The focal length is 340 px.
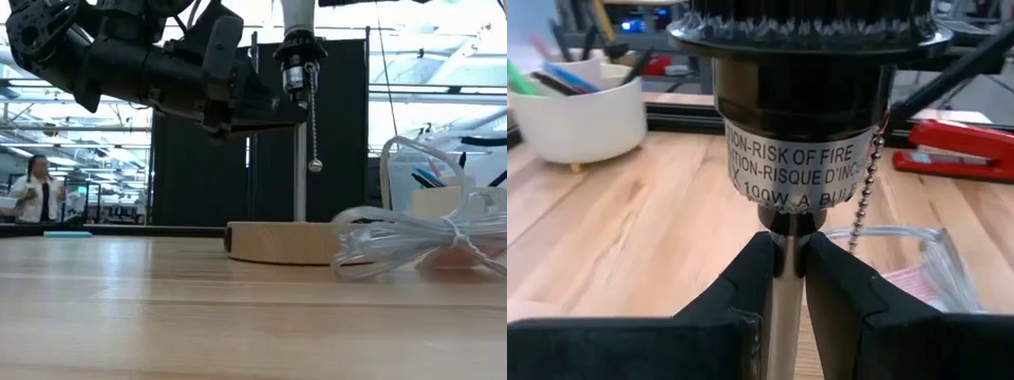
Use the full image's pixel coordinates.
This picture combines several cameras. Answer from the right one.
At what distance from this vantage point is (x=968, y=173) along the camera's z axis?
39.5 cm

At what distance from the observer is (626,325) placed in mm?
35

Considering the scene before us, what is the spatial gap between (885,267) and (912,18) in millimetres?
253

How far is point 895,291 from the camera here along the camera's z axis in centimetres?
6.9

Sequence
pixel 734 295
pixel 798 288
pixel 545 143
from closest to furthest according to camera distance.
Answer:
pixel 734 295, pixel 798 288, pixel 545 143

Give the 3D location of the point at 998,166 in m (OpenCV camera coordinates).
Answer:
(0.274, -0.026, 0.391)

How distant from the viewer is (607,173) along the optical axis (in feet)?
1.301

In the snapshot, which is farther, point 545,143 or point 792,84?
point 545,143

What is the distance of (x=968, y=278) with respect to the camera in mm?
272

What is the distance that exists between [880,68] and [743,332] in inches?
2.19

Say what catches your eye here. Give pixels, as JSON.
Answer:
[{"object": "bead chain", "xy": [873, 181]}]

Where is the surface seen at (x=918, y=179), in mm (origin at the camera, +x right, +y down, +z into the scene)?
(182, -13, 394)

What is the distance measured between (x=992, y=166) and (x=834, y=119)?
0.412 meters

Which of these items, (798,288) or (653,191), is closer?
(798,288)

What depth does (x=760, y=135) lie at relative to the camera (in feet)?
0.244

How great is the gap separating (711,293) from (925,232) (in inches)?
11.82

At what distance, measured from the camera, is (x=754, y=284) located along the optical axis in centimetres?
7.1

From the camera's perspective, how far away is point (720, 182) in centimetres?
38.4
